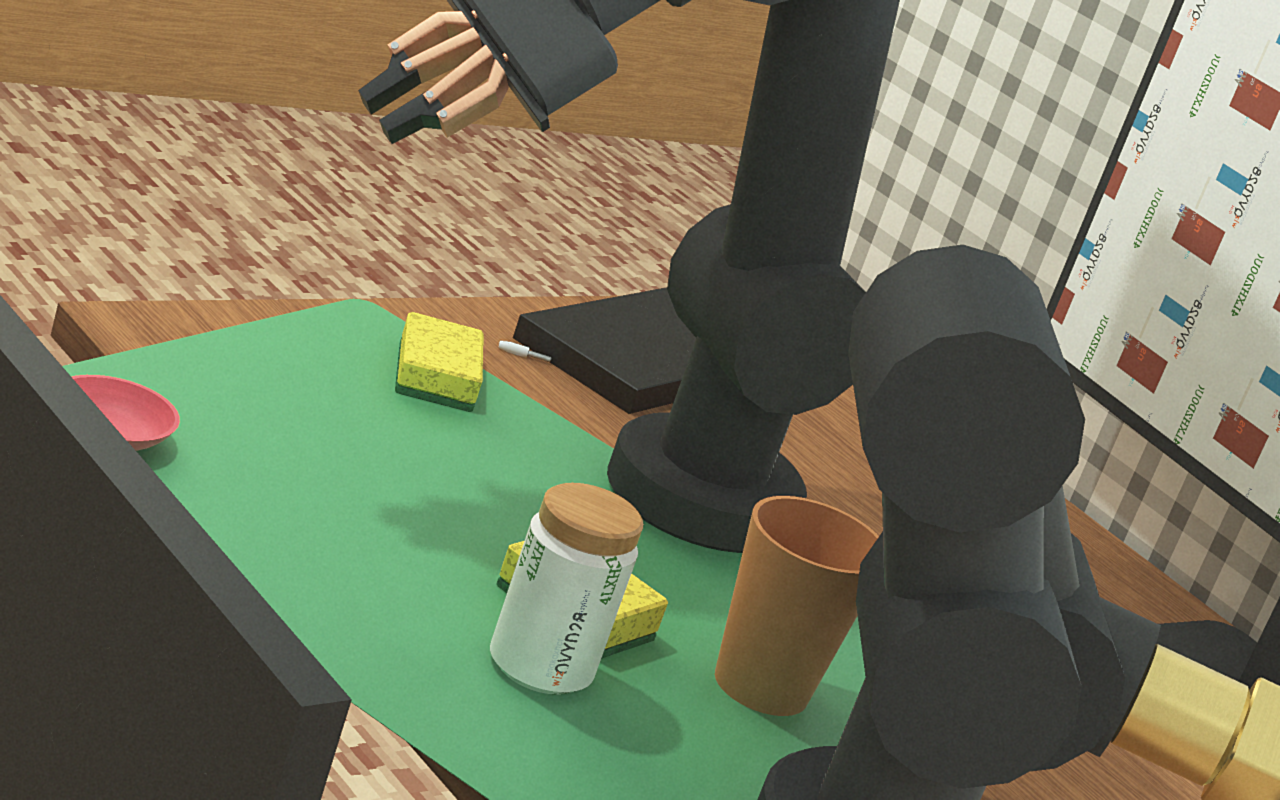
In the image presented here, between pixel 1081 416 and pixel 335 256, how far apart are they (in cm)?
301.0

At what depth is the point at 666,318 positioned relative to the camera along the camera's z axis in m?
1.903

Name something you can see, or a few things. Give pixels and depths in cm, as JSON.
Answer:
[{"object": "cup", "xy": [790, 602], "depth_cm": 141.0}, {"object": "jar", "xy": [567, 588], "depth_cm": 135.9}]

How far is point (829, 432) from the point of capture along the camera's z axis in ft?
6.092

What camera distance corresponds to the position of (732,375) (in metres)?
1.576

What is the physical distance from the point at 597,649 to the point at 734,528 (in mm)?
245

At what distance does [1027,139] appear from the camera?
1.908m

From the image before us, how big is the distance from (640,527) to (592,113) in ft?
12.197

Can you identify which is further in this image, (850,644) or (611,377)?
(611,377)

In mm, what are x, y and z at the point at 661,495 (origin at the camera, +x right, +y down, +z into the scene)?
(14, 63, 1611)

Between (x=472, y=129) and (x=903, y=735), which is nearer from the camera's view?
(x=903, y=735)

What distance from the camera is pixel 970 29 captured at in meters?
1.948

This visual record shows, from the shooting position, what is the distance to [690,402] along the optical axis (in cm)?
162.2

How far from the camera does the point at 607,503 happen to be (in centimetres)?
138.3

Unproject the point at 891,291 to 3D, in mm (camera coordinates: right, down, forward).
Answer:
(126, -54, 1222)

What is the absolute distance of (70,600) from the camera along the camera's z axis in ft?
3.057

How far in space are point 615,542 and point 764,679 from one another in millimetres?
149

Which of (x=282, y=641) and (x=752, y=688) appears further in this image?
(x=752, y=688)
